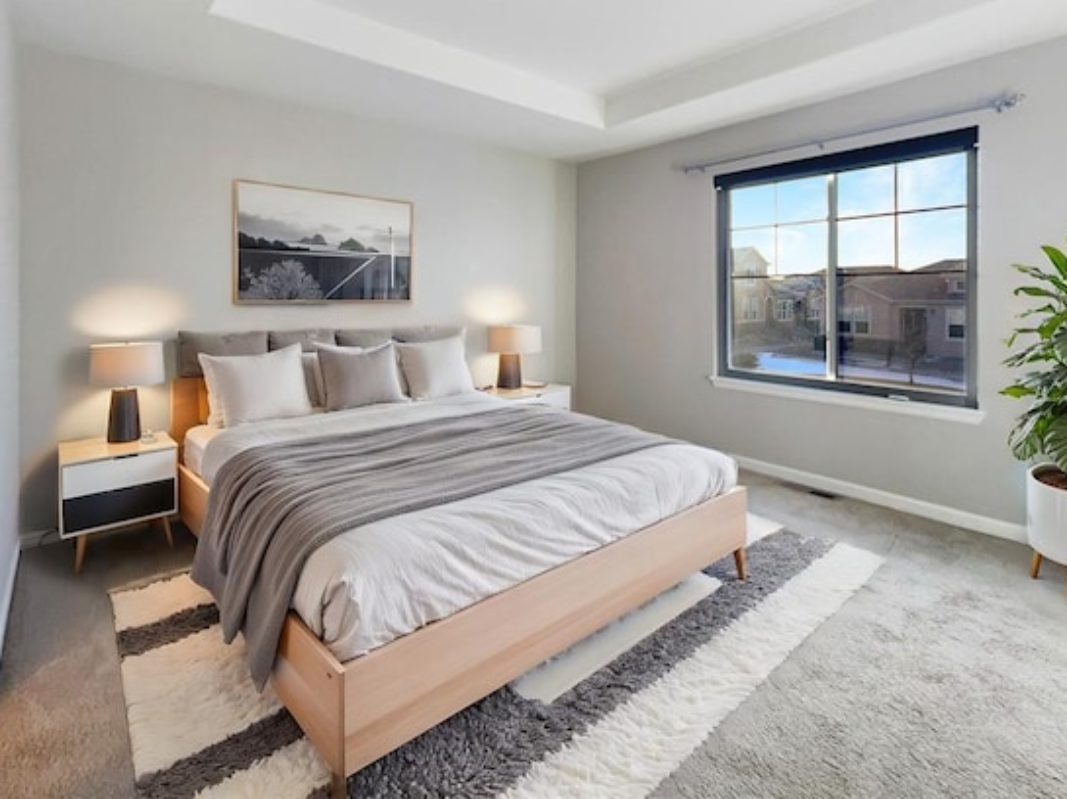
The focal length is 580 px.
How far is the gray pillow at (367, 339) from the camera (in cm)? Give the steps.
Edge pixels: (335, 338), (392, 338)
Actual size ≈ 37.8 cm
Size in pixels = 392 - 335 = 57 px
Distance from the camera = focal length · actual size / size in pixels = 580 · 37.8 / 57 = 384.6 cm
